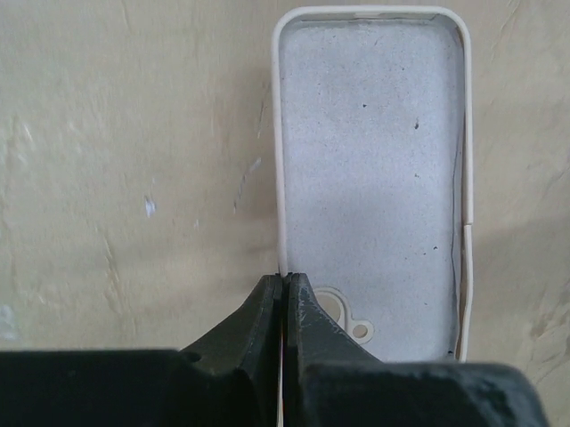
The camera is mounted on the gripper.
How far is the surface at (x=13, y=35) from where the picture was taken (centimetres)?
15.6cm
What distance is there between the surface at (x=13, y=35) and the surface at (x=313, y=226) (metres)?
0.140m
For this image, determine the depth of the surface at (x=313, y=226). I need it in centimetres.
14.8cm
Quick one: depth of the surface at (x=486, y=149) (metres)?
0.220m
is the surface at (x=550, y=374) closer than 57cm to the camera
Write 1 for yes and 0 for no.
1
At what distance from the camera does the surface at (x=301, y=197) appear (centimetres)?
14.6cm
